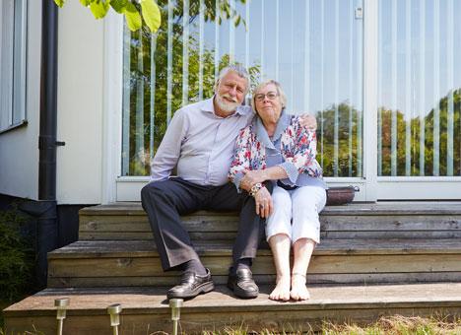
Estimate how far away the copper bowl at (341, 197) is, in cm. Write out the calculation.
Opposite edges: (326, 192), (359, 190)
Physical size ≈ 19.7 cm
Size in pixels = √((359 - 326)² + (192 - 190)²) = 33 px
Focal length ≈ 450 px
Distance from the camera = focal length · physical size / size in pixels = 450 · 19.7 / 33 = 268.6 cm
